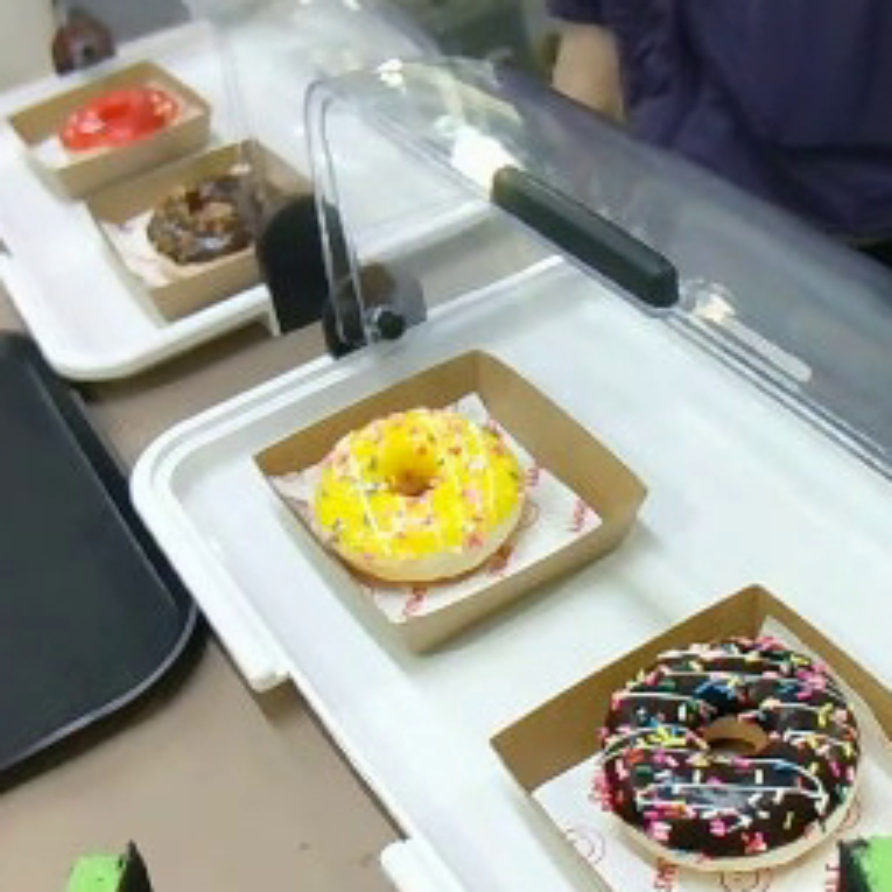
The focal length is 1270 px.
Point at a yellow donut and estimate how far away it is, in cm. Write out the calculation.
Pixel: (421, 491)
Edge pixels: (316, 496), (522, 496)
Size in the image = 522 − 316 = 206 px
Actual size ≈ 9.2 cm
Distance from the camera = focal length × actual size ÷ size in the image = 1270 × 9.2 ÷ 206 = 56.7 cm
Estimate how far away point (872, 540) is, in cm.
55.4
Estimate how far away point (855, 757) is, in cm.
42.4
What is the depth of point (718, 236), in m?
0.405
